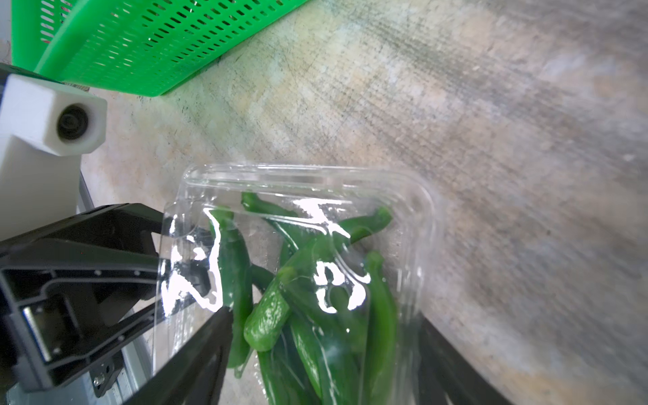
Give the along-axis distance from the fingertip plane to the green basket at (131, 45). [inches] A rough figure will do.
5in
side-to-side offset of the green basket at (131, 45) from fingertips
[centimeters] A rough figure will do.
left: 13cm
